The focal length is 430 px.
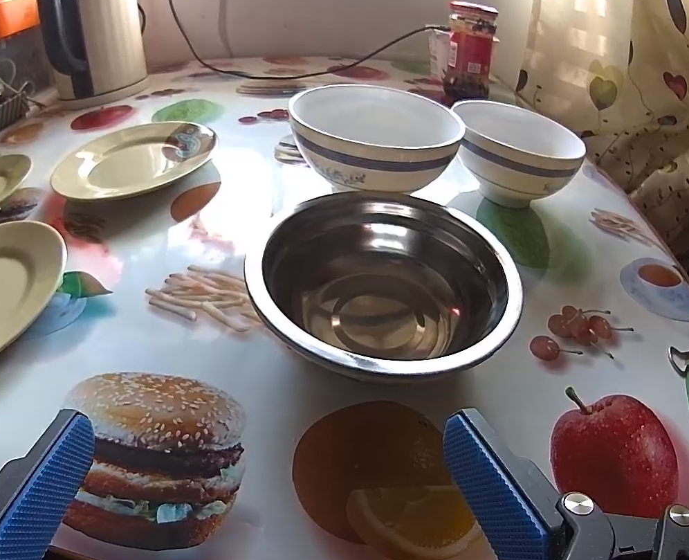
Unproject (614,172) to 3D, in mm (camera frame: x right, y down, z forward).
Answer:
(428, -163, 550)

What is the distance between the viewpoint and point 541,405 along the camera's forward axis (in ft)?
0.611

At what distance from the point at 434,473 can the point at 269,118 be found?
38.5 cm

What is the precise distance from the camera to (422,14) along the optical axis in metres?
0.644

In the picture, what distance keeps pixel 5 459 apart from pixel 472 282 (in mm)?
246

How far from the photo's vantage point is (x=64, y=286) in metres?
0.221

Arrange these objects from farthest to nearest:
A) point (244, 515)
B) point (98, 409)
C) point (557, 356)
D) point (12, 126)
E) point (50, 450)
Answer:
point (12, 126) > point (557, 356) > point (98, 409) > point (244, 515) > point (50, 450)

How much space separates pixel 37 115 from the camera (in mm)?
484

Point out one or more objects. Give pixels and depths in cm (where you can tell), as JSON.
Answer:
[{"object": "small white bowl", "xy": [518, 151], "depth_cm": 25.7}, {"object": "red jar", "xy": [472, 43], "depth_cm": 47.5}, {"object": "steel bowl", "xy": [382, 285], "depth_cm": 23.2}, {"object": "big white bowl", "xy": [375, 136]}]

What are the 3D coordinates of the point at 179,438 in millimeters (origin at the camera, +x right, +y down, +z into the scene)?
(-67, 67, 160)

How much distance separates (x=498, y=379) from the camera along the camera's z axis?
19.7 cm

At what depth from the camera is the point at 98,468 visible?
14.3 cm

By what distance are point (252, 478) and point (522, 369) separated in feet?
0.460

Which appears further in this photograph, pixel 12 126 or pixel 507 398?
pixel 12 126

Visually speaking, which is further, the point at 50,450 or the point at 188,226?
the point at 188,226

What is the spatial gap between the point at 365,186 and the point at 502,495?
19.0 centimetres

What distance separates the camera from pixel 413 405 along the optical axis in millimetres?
183

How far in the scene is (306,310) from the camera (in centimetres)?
21.4
